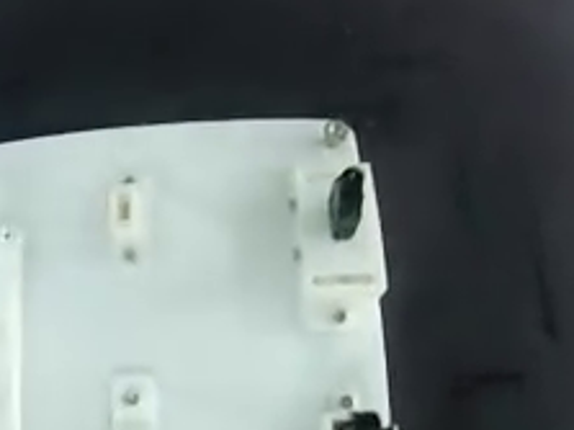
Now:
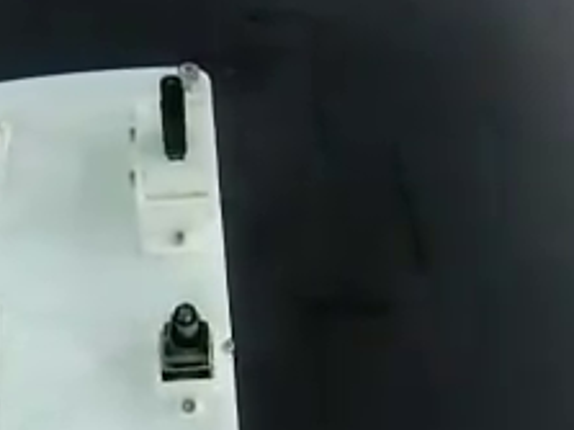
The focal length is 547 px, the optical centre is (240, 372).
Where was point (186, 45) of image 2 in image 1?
[322, 93]
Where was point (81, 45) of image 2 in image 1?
[211, 88]
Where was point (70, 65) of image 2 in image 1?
[203, 112]
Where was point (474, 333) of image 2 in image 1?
out of view
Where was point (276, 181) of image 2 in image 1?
[423, 251]
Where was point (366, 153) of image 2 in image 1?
[504, 219]
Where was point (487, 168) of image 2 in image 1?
out of view
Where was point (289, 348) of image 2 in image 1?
[438, 423]
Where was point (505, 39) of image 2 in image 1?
out of view
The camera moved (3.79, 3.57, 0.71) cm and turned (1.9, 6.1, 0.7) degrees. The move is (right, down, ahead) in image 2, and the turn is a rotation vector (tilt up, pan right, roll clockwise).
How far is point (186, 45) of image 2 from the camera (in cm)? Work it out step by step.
Same point in image 1: (322, 93)
Lens distortion: too large to triangulate
Estimated depth ≈ 22.8 cm
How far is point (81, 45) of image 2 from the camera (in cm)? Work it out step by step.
Same point in image 1: (211, 88)
Lens distortion: too large to triangulate
Estimated depth ≈ 22.2 cm
